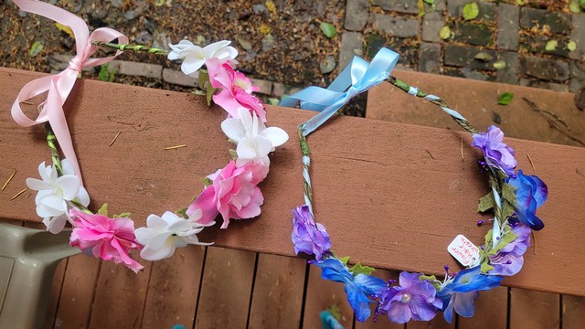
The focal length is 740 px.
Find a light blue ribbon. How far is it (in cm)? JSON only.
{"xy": [343, 88], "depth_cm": 76.7}
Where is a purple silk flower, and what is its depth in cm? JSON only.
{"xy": [410, 300], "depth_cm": 67.2}
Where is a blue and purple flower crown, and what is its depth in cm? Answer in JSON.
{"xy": [420, 287], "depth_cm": 66.2}
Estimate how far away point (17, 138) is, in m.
0.716
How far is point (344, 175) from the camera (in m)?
0.720
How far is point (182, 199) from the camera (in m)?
0.710
